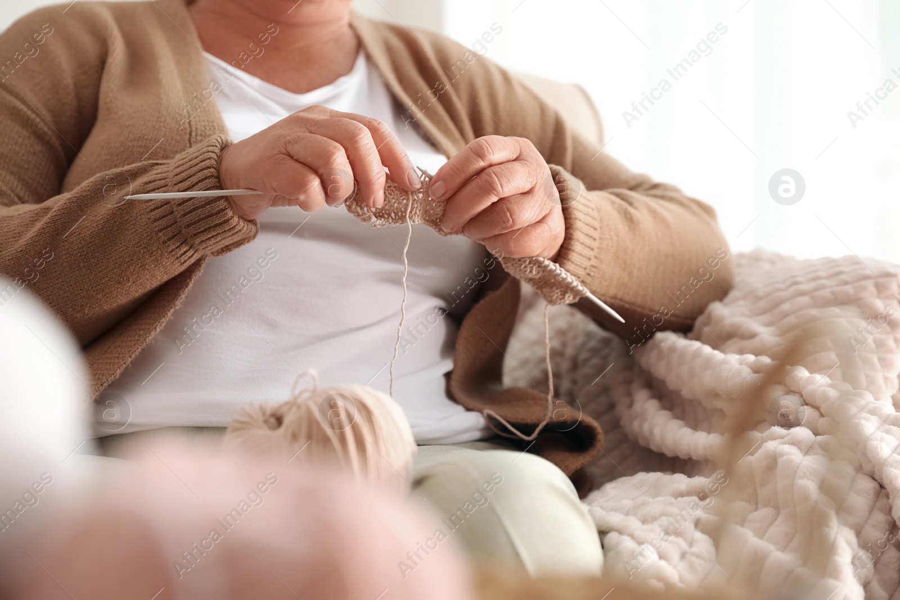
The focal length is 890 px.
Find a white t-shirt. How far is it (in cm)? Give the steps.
Location: (310, 295)
Endpoints: (100, 433), (443, 163)
Size in the image = sqrt((443 - 100)**2 + (433 - 163)**2) = 437 px
Actual size ~ 39.1 cm
Depth = focal length * actual size / size in the image = 890 * 39.1 / 437 = 79.6 cm
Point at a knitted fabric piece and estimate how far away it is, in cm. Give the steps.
Location: (433, 217)
Endpoints: (355, 189), (584, 295)
Size in the image = sqrt((584 - 355)**2 + (295 - 189)**2) = 252 px
Actual size ~ 20.6 cm
Depth = focal length * actual size / size in the image = 890 * 20.6 / 252 = 72.8 cm
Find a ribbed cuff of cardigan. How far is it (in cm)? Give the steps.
Location: (196, 213)
Endpoints: (184, 151), (207, 253)
Size in the image = sqrt((207 - 184)**2 + (253 - 151)**2) = 105 px
Actual size ~ 8.4 cm
Depth = focal length * actual size / size in the image = 890 * 8.4 / 105 = 71.2 cm
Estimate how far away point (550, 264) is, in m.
0.768
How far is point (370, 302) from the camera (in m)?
0.810
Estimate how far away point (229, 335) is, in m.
0.762
